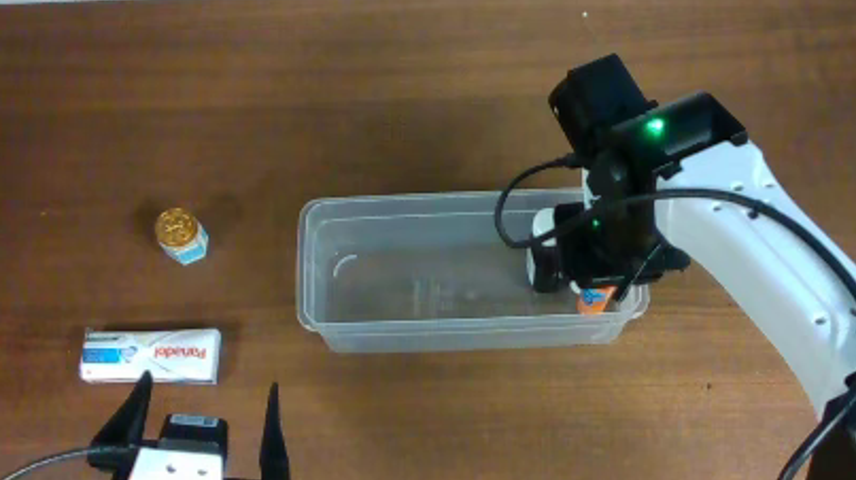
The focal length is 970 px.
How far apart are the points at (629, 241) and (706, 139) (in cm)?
13.5
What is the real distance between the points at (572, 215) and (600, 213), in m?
0.06
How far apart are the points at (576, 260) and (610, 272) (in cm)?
2.8
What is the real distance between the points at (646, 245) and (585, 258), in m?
0.06
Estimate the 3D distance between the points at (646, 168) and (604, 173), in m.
0.04
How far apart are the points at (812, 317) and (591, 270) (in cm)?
27.7
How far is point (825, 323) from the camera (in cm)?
49.5
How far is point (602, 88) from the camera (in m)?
0.67
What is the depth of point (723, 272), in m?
0.57
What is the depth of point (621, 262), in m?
0.75
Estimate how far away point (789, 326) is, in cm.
51.8
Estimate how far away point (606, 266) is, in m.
0.76
